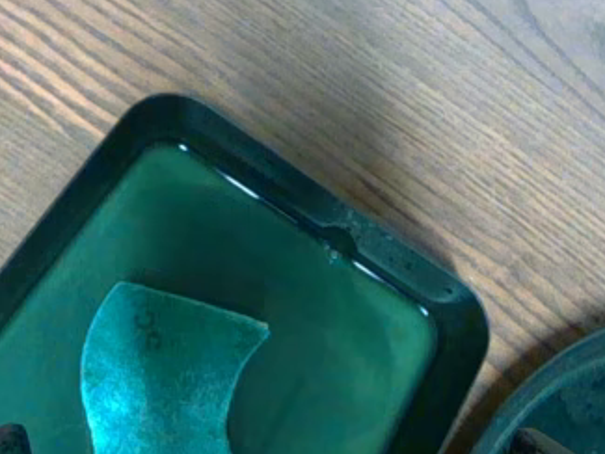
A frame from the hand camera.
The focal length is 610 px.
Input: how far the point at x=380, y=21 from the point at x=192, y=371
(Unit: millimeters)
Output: 228 millimeters
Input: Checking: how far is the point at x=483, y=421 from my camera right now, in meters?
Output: 0.302 meters
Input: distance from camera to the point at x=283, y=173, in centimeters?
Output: 27.3 centimeters
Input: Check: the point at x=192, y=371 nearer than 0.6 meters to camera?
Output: Yes
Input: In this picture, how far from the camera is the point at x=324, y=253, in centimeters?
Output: 29.7 centimeters
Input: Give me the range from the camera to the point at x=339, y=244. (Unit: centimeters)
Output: 29.5 centimeters
